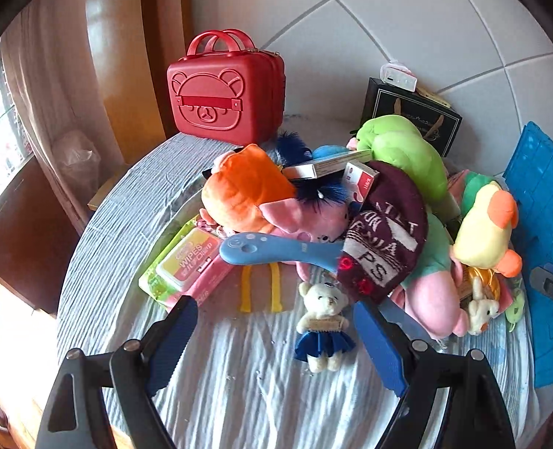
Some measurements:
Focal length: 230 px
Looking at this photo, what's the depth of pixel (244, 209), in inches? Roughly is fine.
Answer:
10
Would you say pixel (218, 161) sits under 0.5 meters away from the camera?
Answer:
yes
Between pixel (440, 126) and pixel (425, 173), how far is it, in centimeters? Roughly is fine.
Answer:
38
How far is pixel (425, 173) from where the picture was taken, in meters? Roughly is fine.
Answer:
0.26
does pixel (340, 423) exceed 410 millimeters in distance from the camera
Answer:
no
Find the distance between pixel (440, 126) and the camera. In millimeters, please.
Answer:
467
